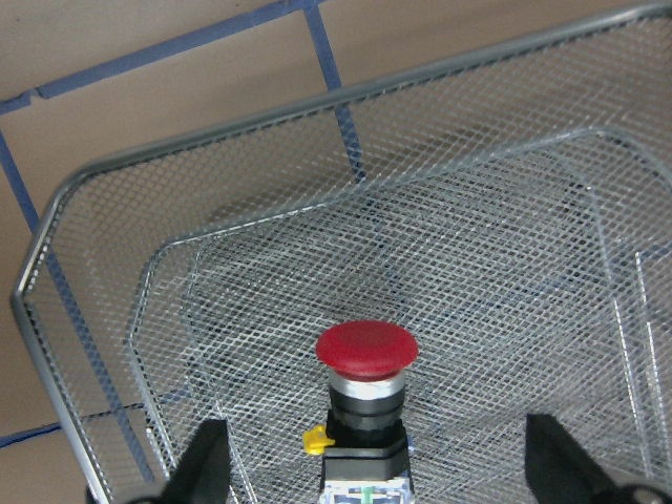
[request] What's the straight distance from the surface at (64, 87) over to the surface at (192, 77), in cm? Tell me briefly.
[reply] It comes to 9.3 centimeters.
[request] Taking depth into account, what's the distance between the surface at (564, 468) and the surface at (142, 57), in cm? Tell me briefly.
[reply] Roughly 35.0 centimeters in a straight line.
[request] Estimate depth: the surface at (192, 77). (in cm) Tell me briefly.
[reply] The camera is 34.3 centimeters from the surface at (192, 77).
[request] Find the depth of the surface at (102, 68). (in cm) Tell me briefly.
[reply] The depth is 34.4 centimeters.
